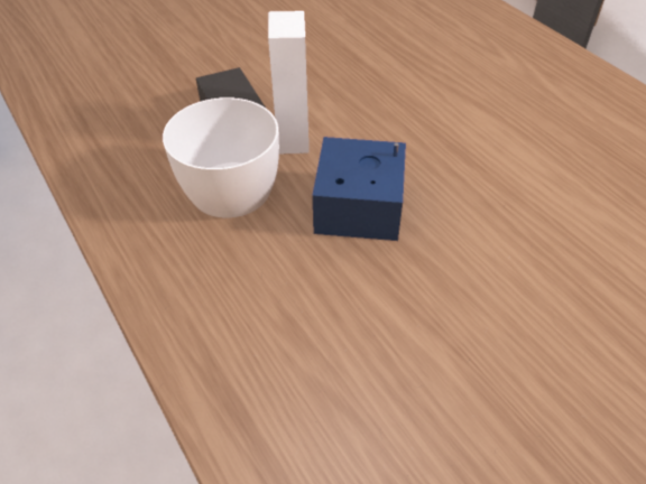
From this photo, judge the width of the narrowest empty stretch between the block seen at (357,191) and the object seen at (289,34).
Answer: 42 millimetres
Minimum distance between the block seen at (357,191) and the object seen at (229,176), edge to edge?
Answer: 43 millimetres
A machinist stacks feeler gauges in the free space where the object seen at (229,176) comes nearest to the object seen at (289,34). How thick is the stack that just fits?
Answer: 20 millimetres
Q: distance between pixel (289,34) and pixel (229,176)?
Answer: 156 millimetres
